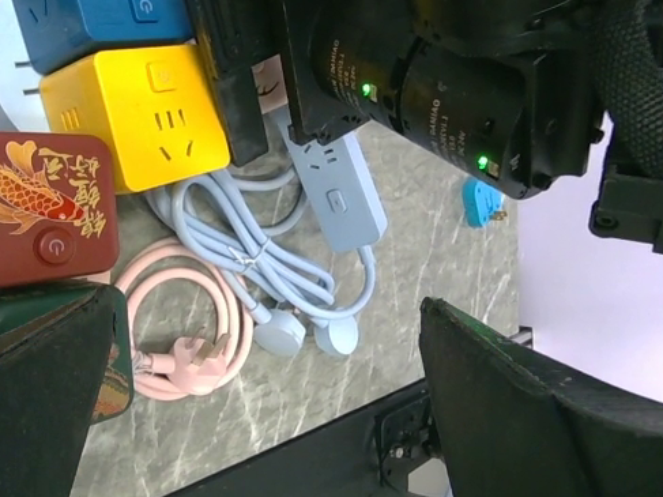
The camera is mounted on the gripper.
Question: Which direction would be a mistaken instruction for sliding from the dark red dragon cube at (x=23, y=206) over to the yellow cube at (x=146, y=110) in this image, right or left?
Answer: left

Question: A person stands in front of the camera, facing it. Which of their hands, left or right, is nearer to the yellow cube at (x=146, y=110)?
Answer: right

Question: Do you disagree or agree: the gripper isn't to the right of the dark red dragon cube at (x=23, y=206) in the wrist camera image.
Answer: disagree

